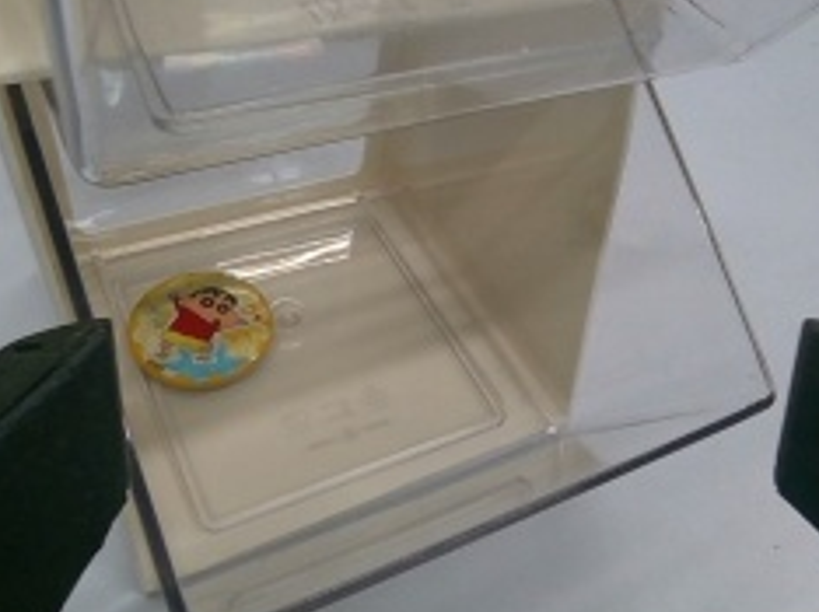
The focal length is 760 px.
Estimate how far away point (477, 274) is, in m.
0.26
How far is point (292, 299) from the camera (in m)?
0.26
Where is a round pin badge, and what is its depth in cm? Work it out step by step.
Location: (204, 316)
Opposite edges: (127, 332), (271, 332)
Size in pixels = 271 - 127 = 144 px
Actual size: about 4.4 cm
Depth = focal length * actual size / size in pixels = 760 * 4.4 / 144 = 23.2 cm
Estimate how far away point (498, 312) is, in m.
0.26
